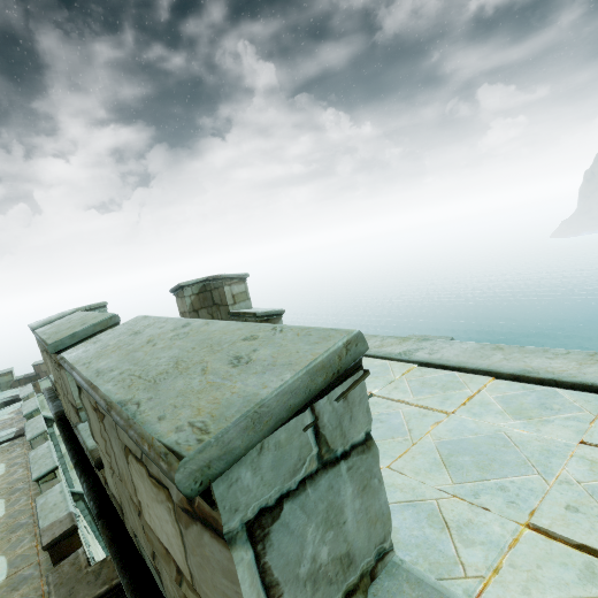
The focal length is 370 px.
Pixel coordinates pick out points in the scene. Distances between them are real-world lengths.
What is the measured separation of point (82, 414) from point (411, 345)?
12.8 ft

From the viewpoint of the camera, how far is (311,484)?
3.27 feet

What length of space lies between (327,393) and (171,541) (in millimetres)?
787

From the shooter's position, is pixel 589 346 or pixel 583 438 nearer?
pixel 583 438

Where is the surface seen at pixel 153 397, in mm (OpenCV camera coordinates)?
(-467, 319, 1139)

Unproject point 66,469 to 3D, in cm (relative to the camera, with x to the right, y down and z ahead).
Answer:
(-1262, 932, 1884)

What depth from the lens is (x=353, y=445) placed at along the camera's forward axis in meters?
1.11

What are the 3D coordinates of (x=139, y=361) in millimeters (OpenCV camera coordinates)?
(-706, 284, 1577)

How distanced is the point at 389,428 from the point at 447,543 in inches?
50.2

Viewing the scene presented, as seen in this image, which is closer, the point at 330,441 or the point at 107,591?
the point at 330,441

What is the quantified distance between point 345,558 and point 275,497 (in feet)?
1.19

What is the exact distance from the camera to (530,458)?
2.46m

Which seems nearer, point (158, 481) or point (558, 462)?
point (158, 481)

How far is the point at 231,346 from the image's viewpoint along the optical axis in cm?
134

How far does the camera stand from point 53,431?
18.6m

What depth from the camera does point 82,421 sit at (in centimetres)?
324

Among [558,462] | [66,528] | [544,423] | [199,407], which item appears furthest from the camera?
[66,528]

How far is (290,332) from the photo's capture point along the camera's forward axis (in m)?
1.26

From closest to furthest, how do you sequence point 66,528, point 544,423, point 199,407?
point 199,407 → point 544,423 → point 66,528

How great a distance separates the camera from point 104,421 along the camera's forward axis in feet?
5.77

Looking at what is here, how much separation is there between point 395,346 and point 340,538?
4.15 m

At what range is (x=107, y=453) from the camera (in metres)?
2.01

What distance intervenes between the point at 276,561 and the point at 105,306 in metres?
6.84
